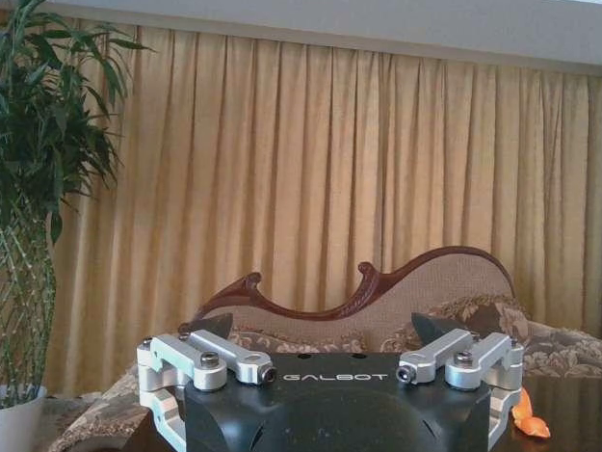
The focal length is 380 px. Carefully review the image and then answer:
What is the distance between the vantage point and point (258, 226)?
2.387m

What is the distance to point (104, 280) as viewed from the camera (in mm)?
2260

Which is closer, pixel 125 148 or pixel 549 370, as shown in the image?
pixel 549 370

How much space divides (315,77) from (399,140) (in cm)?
68.4

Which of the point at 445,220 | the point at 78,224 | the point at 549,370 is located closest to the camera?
the point at 549,370

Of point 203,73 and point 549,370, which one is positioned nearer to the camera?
point 549,370

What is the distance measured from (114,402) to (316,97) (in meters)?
2.051

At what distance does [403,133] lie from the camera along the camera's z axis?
2.528 metres

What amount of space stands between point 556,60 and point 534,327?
5.668 ft

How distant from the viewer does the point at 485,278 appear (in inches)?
75.26

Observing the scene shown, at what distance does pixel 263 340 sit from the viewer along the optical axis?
1588 mm

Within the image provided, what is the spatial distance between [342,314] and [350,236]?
66.0cm

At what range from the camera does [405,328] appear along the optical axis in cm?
169.3

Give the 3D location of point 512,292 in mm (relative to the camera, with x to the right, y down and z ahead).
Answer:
(1116, 350, 1974)

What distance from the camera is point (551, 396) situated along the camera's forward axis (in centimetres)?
62.5

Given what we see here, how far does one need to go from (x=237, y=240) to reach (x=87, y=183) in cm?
94.0

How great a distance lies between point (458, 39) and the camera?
220.3cm

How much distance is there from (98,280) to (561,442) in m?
2.359

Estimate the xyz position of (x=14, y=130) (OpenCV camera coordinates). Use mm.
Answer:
(-1136, -379, 1509)

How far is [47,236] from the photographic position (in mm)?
1776

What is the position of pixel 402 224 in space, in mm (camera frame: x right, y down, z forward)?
(671, -13, 2517)

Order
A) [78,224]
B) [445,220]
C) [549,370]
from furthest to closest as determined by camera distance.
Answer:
[445,220], [78,224], [549,370]
